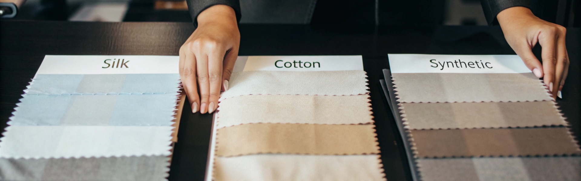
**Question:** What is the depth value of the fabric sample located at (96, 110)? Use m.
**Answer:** 0.513 m.

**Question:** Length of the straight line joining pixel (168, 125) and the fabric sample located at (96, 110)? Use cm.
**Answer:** 9.7 cm.

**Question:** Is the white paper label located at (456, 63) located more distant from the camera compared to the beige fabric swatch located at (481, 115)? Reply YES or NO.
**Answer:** YES.

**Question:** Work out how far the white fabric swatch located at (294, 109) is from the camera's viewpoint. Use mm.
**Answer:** 522 mm.

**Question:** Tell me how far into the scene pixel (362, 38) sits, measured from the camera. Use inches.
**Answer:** 26.8 in.

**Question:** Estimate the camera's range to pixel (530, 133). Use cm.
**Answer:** 50.0 cm.

